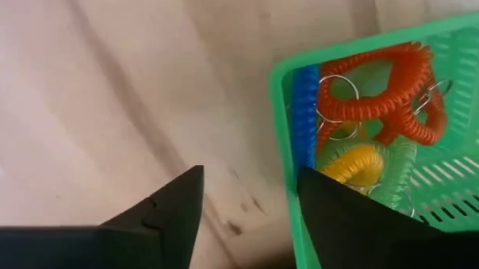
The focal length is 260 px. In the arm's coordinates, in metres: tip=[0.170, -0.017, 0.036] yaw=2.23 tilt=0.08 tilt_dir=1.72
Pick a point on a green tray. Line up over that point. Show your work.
Green tray: pixel (449, 174)
Going straight down, the gripper lands at: (241, 129)
Error right in the image ≈ 0.126 m
Error up in the image ≈ -0.024 m
Image right, in the arm's axes = (cos(yaw), sin(yaw)) = (cos(2.23), sin(2.23)) = (-0.612, 0.790)
Image up, in the arm's axes = (-sin(yaw), cos(yaw)) = (-0.790, -0.612)
Move = error right · image right + error up · image up = 0.126 · (-0.612, 0.790) + (-0.024) · (-0.790, -0.612) = (-0.058, 0.114) m
New position = tip + move = (0.170, -0.017) + (-0.058, 0.114) = (0.112, 0.097) m
Distance to move = √((-0.058)² + 0.114²) = 0.128 m
Lined up before the move (within 0.02 m)? 0.128 ≥ 0.02, so no
